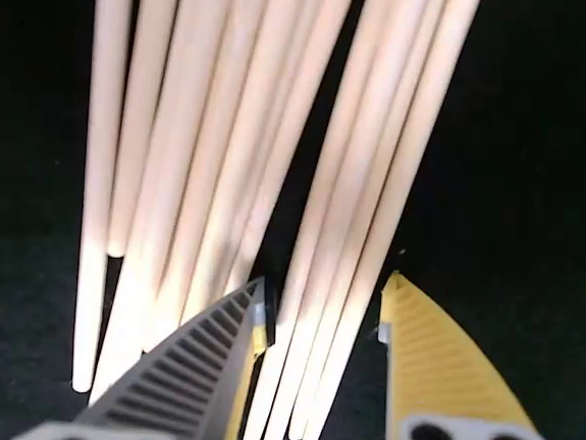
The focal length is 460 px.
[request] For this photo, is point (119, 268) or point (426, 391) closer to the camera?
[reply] Point (426, 391).
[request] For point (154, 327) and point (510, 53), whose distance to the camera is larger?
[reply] Point (154, 327).
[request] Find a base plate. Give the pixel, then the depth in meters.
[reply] No base plate visible.
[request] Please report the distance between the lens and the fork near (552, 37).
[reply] Not found.
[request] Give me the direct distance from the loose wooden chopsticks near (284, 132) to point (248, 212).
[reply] 0.021 m.
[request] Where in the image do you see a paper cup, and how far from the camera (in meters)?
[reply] Not in the image.
